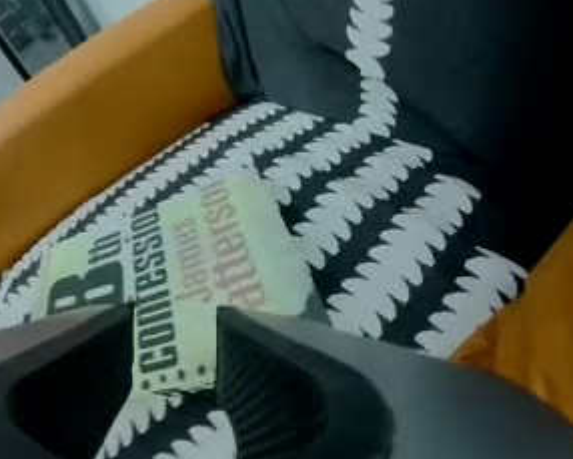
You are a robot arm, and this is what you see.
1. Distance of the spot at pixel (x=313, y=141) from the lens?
35.8 cm
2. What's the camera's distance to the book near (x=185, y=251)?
24.8 cm
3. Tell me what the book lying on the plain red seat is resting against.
The seat under the book isn't plain red; it has a dark and white striped pattern with scalloped edges.
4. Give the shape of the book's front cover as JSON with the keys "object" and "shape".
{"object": "book cover", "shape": "rectangular"}
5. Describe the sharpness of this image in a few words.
Soft and somewhat blurry.
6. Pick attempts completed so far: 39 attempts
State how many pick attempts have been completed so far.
So far, 39 pick attempts have been completed.
